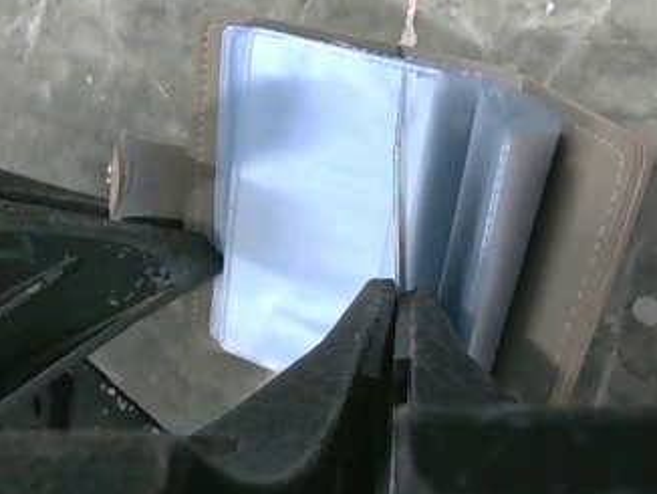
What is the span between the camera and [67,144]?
1.103 ft

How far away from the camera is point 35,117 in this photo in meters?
0.352

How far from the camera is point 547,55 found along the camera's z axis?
17.6 cm

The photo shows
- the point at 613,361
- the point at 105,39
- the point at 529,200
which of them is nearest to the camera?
the point at 529,200

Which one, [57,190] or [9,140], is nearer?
[57,190]

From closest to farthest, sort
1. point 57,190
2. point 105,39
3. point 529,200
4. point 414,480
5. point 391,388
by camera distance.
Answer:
1. point 414,480
2. point 391,388
3. point 529,200
4. point 57,190
5. point 105,39

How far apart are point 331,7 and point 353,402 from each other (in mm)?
156

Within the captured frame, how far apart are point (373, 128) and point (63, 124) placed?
0.621 ft

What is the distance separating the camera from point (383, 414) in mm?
96

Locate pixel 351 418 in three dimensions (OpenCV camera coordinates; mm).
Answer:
(3, 18, 87)

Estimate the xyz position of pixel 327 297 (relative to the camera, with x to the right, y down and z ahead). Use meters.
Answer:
(0.000, 0.013, 0.214)

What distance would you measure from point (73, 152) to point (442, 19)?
0.192m

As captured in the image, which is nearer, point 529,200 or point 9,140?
point 529,200

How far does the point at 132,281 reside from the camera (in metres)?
0.232

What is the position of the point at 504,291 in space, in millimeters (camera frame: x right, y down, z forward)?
(37, 9, 164)

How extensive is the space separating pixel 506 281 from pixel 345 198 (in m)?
0.054

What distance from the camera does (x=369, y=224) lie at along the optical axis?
199 millimetres

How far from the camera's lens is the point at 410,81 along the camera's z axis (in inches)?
7.13

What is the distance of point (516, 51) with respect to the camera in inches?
7.15

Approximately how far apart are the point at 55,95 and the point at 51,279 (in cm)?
13.4

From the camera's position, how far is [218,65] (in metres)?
0.213

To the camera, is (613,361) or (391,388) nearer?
(391,388)

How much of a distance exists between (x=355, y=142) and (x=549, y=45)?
0.052 m
